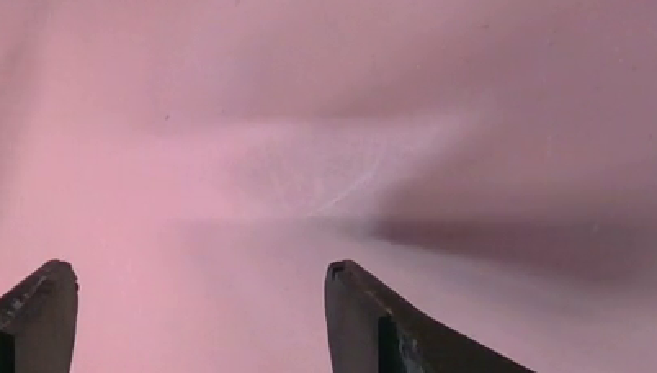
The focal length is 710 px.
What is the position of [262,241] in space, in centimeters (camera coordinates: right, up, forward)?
(-1.7, -1.4, 18.0)

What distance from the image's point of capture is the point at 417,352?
9.6cm

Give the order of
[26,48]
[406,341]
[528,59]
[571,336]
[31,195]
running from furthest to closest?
[31,195] → [26,48] → [571,336] → [528,59] → [406,341]

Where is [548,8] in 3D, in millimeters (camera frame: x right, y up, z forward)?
(36, 30, 127)

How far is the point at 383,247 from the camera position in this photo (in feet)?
0.543

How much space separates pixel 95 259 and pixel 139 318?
0.023m

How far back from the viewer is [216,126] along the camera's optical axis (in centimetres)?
16.8

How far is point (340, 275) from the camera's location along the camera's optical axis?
140mm

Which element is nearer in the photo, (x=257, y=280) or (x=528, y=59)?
(x=528, y=59)

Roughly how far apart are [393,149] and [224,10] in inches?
1.83

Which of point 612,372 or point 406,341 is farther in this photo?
point 612,372

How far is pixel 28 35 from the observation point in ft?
0.588

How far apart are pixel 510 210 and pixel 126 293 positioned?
0.122 m

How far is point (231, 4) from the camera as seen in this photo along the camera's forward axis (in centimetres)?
15.0

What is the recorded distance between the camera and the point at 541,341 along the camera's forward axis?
160 mm

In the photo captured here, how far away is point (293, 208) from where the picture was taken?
171 millimetres

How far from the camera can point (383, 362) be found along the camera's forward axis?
0.347 feet

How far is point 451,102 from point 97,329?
0.492 feet

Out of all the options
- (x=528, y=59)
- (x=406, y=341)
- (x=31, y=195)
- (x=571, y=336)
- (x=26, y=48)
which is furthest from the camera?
(x=31, y=195)

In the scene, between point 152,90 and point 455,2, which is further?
point 152,90

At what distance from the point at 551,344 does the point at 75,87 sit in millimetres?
130

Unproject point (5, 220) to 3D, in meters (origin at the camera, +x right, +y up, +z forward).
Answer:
(-0.108, -0.011, 0.225)
